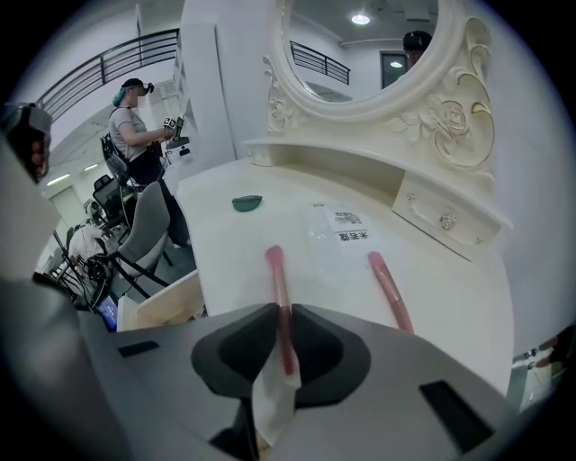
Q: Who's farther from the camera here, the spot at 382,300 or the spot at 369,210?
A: Probably the spot at 369,210.
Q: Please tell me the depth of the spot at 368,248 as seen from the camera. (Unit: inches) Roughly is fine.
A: It's 6 inches away.
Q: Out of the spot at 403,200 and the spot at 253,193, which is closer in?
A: It's the spot at 403,200.
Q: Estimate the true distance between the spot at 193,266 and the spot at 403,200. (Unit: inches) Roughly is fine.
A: About 56 inches apart.
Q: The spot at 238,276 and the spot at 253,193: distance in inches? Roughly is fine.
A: It's about 8 inches.
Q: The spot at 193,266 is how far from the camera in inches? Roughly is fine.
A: Roughly 43 inches from the viewpoint.
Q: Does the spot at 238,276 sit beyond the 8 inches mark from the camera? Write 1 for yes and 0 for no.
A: 0
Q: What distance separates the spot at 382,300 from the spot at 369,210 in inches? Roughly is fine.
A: 6 inches
